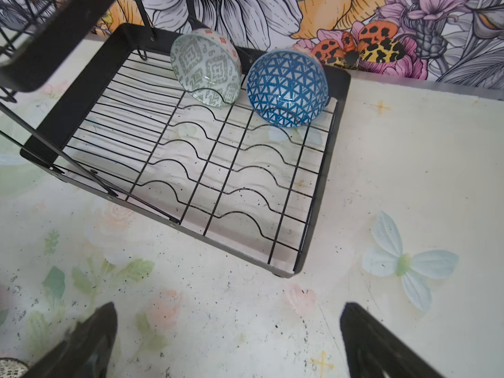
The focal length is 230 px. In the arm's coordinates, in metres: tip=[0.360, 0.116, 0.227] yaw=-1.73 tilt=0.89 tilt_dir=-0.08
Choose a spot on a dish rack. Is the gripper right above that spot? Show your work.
Dish rack: pixel (223, 175)
Where the gripper would land: (243, 301)
Offset right in the picture ~ -0.023 m
Offset up in the picture ~ 0.156 m
Picture right, in the arm's axes = (cos(yaw), sin(yaw)) = (cos(-1.73), sin(-1.73)) = (-0.159, -0.987)
Picture up, in the arm's axes = (-sin(yaw), cos(yaw)) = (0.987, -0.159)
Move = offset right * picture right + offset up * picture up = -0.023 * (-0.159, -0.987) + 0.156 * (0.987, -0.159) = (0.158, -0.002) m
Target = tip + move = (0.360, 0.116) + (0.158, -0.002) = (0.518, 0.114) m
Distance to move = sqrt(0.158**2 + (-0.002)**2) = 0.158 m
Lined up (within 0.02 m)? 0.158 >= 0.02, so no
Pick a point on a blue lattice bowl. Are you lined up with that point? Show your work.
Blue lattice bowl: pixel (287, 78)
Where the gripper would land: (243, 301)
Offset right in the picture ~ 0.070 m
Offset up in the picture ~ 0.250 m
Picture right, in the arm's axes = (cos(yaw), sin(yaw)) = (cos(-1.73), sin(-1.73)) = (-0.159, -0.987)
Picture up, in the arm's axes = (-sin(yaw), cos(yaw)) = (0.987, -0.159)
Move = offset right * picture right + offset up * picture up = 0.070 * (-0.159, -0.987) + 0.250 * (0.987, -0.159) = (0.236, -0.109) m
Target = tip + move = (0.360, 0.116) + (0.236, -0.109) = (0.596, 0.007) m
Distance to move = sqrt(0.236**2 + (-0.109)**2) = 0.260 m
Lined up (within 0.02 m)? 0.260 >= 0.02, so no
